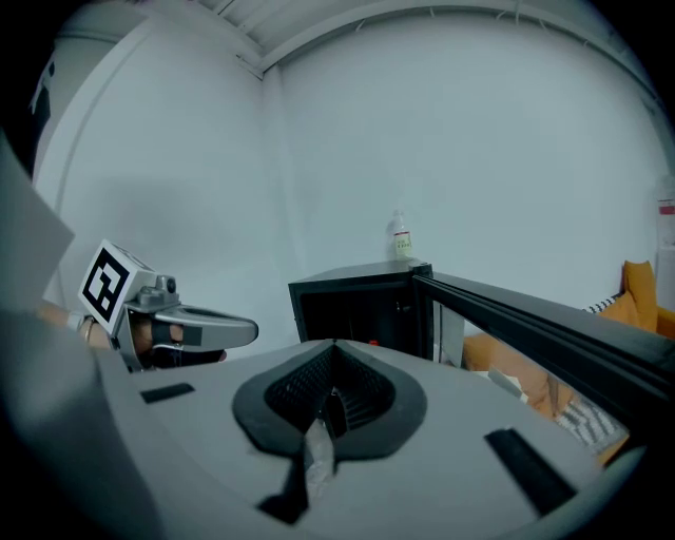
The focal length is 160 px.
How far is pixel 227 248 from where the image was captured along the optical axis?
590mm

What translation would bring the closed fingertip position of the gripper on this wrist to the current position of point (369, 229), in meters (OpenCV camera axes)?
(0.148, -0.219, 0.582)

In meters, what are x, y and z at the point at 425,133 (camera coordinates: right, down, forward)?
(0.388, -0.591, 0.530)

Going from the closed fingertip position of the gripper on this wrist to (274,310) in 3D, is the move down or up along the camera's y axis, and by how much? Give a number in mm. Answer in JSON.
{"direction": "down", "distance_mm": 172}

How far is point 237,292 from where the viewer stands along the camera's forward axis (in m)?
0.609

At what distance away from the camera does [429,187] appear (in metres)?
0.572

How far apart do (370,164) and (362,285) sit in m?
0.581

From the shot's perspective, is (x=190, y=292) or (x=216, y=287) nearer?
(x=190, y=292)

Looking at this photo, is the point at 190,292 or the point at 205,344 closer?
the point at 205,344

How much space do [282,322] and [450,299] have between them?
80.2 centimetres

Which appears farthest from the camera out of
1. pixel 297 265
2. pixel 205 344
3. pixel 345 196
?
pixel 297 265

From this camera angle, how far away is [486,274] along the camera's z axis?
0.529 meters

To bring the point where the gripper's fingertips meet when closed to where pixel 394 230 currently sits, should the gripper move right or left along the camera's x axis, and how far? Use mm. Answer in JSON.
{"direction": "right", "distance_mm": 251}

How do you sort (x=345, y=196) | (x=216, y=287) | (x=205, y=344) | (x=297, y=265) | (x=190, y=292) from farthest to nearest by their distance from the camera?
(x=297, y=265), (x=345, y=196), (x=216, y=287), (x=190, y=292), (x=205, y=344)

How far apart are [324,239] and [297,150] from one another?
21.13 inches

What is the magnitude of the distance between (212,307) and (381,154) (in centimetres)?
94.9

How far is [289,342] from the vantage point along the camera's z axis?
2.676 feet

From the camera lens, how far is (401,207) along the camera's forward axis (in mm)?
629

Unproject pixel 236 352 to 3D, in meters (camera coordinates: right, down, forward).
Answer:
(-0.420, 0.357, 0.550)

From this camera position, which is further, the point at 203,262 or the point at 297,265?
the point at 297,265

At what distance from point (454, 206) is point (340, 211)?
0.498m

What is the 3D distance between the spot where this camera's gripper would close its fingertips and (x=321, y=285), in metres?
0.331

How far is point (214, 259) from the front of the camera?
0.537m

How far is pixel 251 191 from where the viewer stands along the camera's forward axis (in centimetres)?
72.1

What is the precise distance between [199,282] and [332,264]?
56.5 centimetres

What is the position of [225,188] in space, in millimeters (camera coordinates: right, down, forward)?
(-510, -356, 591)

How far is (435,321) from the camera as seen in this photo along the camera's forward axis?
0.270m
